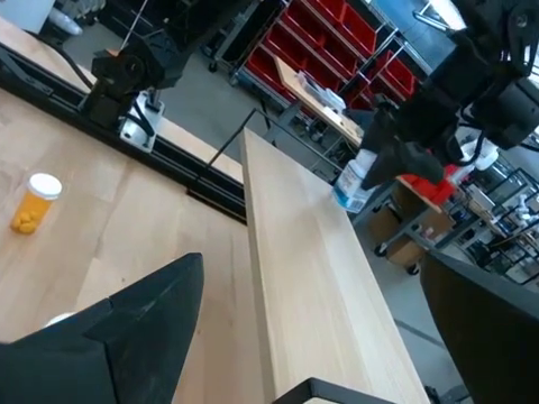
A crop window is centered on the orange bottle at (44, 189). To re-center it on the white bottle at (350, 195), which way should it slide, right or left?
right
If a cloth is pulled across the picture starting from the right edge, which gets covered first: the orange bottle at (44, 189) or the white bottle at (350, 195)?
the white bottle
